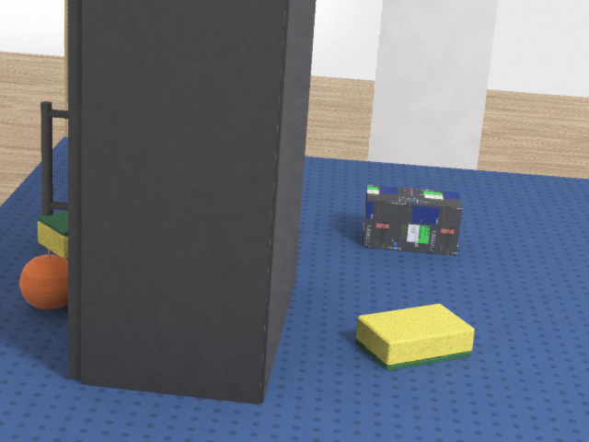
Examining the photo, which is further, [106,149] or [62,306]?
[62,306]

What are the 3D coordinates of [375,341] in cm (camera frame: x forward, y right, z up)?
(123.7, 9.0, -13.2)

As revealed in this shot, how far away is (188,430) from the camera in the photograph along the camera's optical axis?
42.53 inches

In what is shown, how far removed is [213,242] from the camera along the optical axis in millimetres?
1082

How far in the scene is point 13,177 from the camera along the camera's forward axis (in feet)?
13.278

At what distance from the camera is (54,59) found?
5.880 meters

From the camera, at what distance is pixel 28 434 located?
1055mm

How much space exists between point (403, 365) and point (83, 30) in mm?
500

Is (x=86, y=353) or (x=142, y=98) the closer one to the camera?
(x=142, y=98)

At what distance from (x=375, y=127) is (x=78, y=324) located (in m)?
2.343

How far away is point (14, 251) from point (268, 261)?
51.5cm

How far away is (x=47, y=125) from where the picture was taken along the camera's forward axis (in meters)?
1.089

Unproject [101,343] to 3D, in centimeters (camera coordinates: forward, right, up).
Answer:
(113.2, -19.5, -12.4)

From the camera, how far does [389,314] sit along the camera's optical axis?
1280 millimetres

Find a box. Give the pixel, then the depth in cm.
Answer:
[411, 220], 154.9 cm

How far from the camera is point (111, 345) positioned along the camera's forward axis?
1.131 meters

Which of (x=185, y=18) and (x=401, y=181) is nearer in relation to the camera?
(x=185, y=18)

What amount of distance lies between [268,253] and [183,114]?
0.513ft
